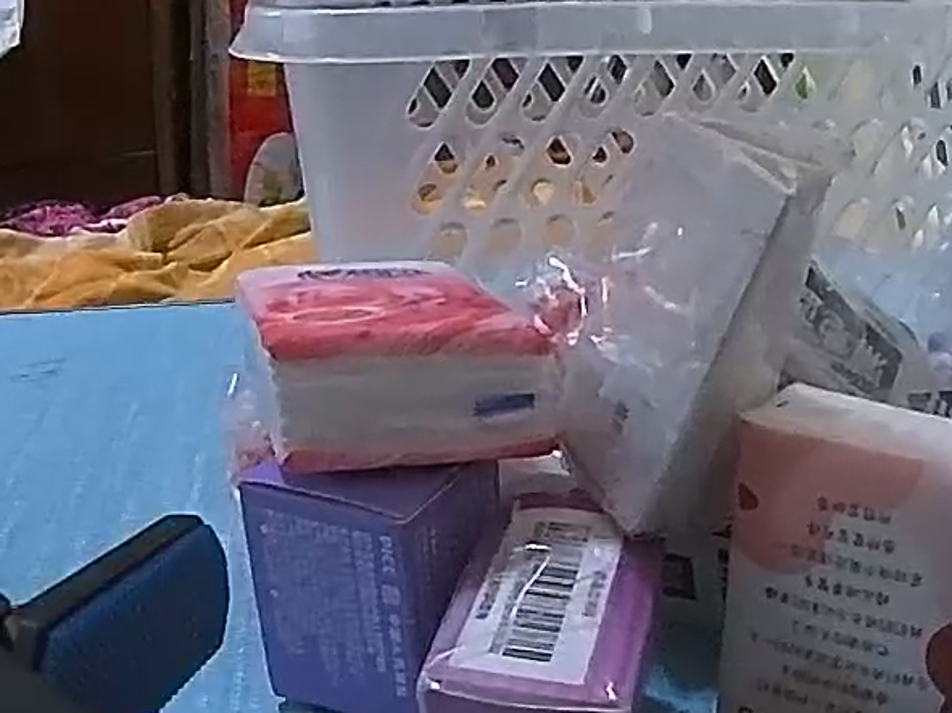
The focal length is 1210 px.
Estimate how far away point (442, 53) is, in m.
0.324
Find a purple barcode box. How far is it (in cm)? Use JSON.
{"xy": [533, 675], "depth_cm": 18.3}
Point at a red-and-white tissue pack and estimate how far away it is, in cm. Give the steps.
Pixel: (405, 369)
Endpoints: (255, 370), (561, 360)
Size in the image = sqrt((561 - 255)^2 + (370 - 360)^2) = 306 px
Actual size: about 5.6 cm
Distance = focal length * actual size / size in the image = 1210 * 5.6 / 306 = 22.1 cm
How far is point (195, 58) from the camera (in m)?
2.543
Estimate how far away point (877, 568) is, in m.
0.198
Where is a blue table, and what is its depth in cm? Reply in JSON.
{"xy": [2, 417], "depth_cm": 36.7}
